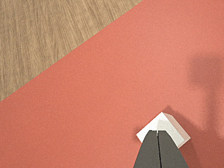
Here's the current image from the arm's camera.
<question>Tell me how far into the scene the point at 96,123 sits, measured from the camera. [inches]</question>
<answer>10.4</answer>
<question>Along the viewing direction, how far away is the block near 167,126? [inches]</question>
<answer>6.4</answer>
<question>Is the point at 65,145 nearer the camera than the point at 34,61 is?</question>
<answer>yes</answer>
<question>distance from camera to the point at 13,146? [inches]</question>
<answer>13.7</answer>
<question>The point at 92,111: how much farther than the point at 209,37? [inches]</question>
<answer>2.8</answer>
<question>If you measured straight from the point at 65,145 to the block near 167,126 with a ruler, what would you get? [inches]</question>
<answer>7.2</answer>
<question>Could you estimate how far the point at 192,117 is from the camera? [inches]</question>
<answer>7.6</answer>
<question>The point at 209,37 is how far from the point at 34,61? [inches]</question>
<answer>65.8</answer>
